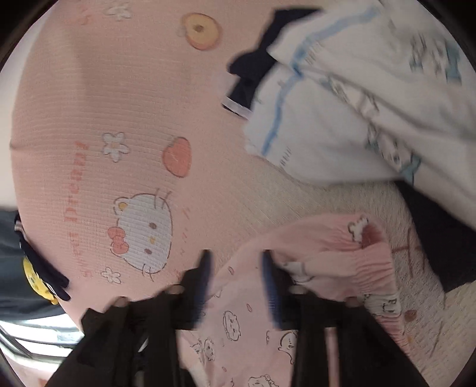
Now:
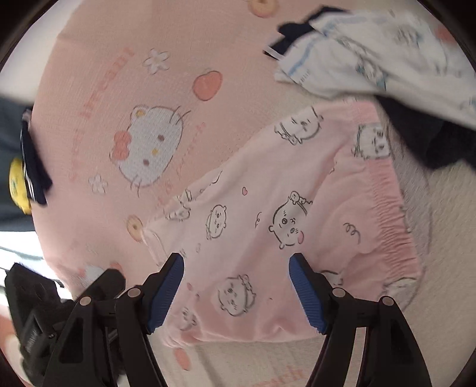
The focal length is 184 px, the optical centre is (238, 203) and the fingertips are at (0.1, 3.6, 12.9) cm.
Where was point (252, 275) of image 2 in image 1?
[272, 376]
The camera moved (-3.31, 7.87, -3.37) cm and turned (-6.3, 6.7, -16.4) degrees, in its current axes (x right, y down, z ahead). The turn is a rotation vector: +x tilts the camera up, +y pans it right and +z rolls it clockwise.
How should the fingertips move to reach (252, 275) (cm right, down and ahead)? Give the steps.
Same point in image 1: (272, 376)
Lens distortion: too large to triangulate
Depth ~ 14.6 cm
Right of the camera ~ 1.2 cm
Down from the camera ~ 6.1 cm
From the fingertips = (right, down, depth) - fingertips = (1.2, 6.1, 14.6) - (0.1, 3.6, 12.9) = (1.1, 2.5, 1.7) cm
Would closing now pinch that exact spot? no
